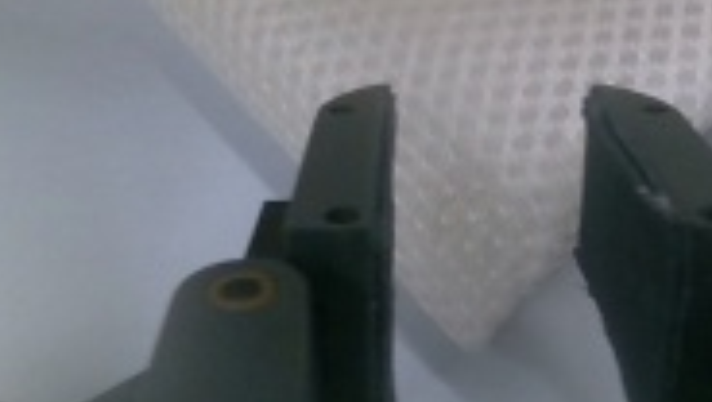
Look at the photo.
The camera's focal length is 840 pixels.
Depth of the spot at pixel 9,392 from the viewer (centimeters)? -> Approximately 13.8cm.
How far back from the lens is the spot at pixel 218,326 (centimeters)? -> 6.7cm or so.
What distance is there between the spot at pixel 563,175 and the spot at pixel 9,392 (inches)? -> About 3.6in.
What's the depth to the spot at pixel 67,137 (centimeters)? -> About 15.7cm.
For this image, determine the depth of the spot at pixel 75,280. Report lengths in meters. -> 0.145m or so.
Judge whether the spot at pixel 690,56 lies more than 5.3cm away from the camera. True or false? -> true
